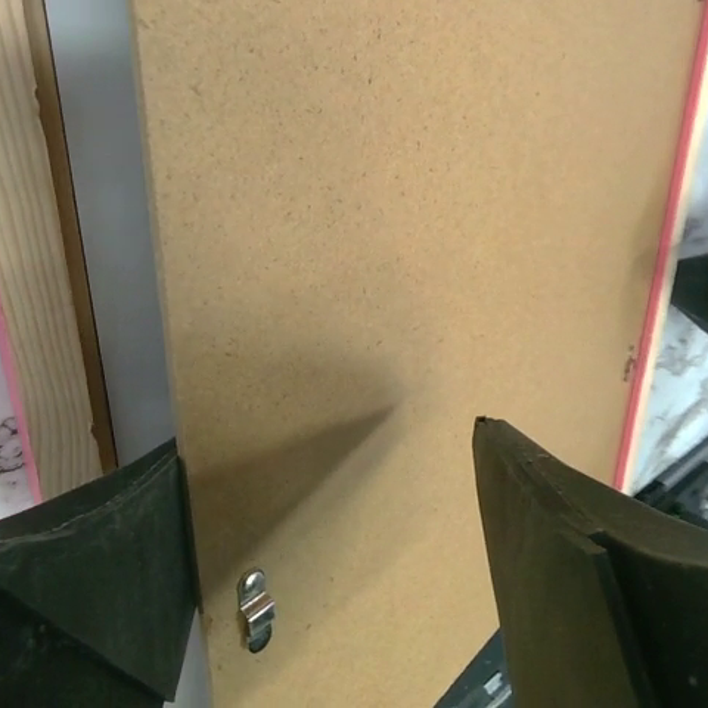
The arm's lateral step to align the jaws with the small metal clip at 255,605 is 2.5 centimetres to the left.
The separation between the fingertips and the brown backing board at 407,195 measures 6.4 centimetres.
